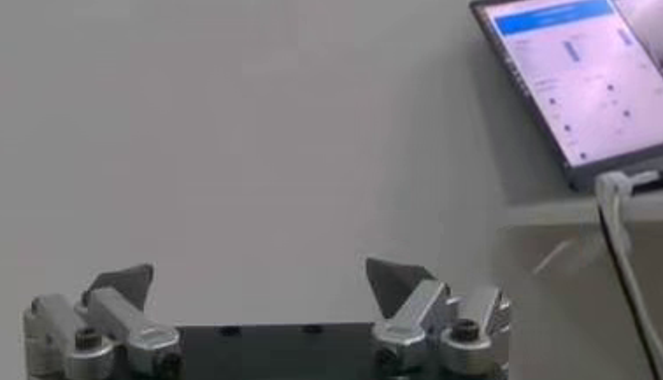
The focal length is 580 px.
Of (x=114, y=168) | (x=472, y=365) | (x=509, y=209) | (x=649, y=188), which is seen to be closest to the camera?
(x=472, y=365)

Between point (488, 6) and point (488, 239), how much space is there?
262 millimetres

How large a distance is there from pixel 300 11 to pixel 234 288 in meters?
0.31

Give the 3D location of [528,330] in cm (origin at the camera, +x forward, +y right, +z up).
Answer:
(69.7, 21.7, -15.6)

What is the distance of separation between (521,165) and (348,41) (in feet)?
0.82

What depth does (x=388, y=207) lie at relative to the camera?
659mm

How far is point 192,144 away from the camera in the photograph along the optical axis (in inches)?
23.50

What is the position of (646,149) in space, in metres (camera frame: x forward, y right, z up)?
(0.633, 0.315, 0.042)

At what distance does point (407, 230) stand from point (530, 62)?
0.735ft

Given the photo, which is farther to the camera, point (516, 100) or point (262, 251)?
point (516, 100)

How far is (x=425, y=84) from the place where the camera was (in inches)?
26.81

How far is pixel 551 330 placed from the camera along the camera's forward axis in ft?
2.26

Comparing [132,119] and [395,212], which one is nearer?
[132,119]

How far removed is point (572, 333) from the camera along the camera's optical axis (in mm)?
676

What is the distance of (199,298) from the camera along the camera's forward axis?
0.59m

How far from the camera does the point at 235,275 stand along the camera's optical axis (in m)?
0.61

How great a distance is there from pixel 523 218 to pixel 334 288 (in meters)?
0.21

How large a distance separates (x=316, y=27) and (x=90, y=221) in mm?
325

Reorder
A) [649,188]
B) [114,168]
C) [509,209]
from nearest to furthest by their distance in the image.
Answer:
[649,188] → [114,168] → [509,209]

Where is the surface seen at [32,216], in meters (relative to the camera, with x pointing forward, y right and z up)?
(0.547, -0.300, -0.028)

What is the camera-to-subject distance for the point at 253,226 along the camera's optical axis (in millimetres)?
613

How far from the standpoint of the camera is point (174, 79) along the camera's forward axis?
0.59 meters

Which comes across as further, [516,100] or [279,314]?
[516,100]
